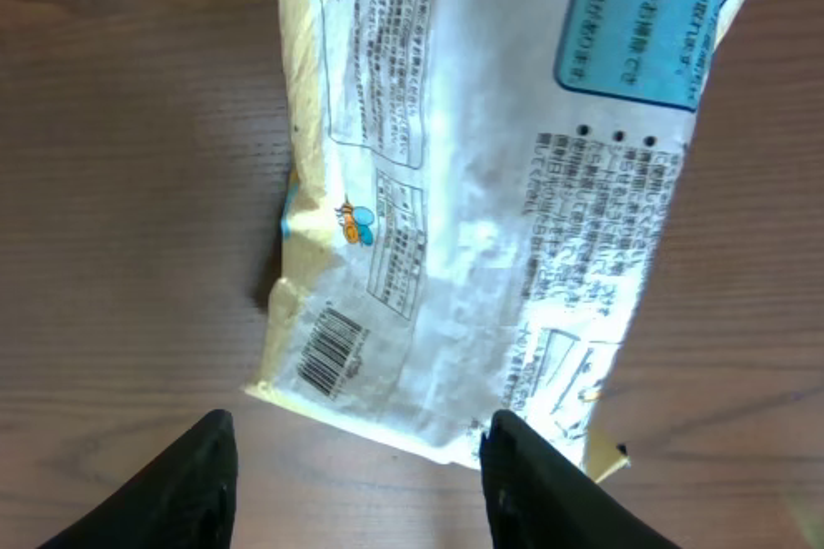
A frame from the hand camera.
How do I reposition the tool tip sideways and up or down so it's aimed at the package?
Right 3.0 centimeters / up 5.7 centimeters
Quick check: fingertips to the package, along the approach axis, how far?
About 4.4 centimeters
